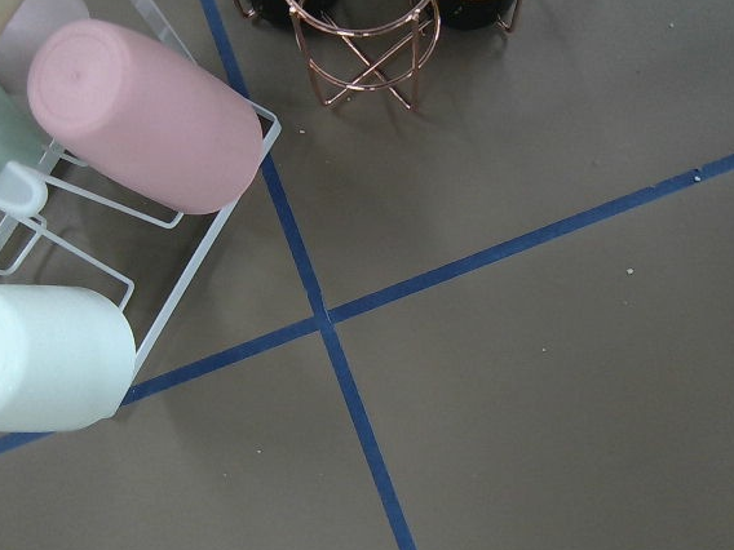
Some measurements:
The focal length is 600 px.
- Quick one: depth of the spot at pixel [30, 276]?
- about 41.3 centimetres
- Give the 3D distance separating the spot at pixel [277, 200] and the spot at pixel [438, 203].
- about 10.9 centimetres
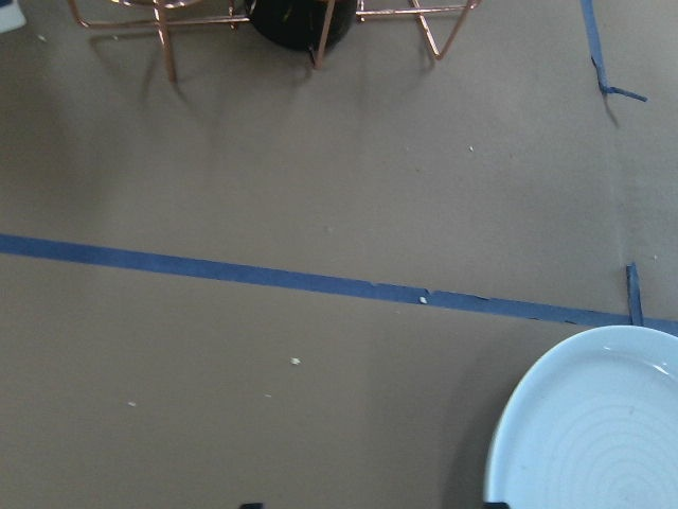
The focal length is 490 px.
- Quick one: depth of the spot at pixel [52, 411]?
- about 21.7 centimetres
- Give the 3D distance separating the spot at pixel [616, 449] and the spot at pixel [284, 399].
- about 17.6 centimetres
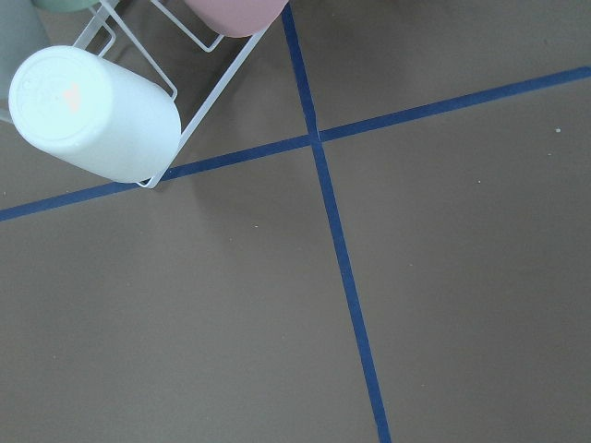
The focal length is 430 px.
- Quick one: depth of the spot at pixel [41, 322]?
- about 39.6 centimetres
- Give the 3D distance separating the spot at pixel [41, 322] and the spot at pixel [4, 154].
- about 16.0 centimetres
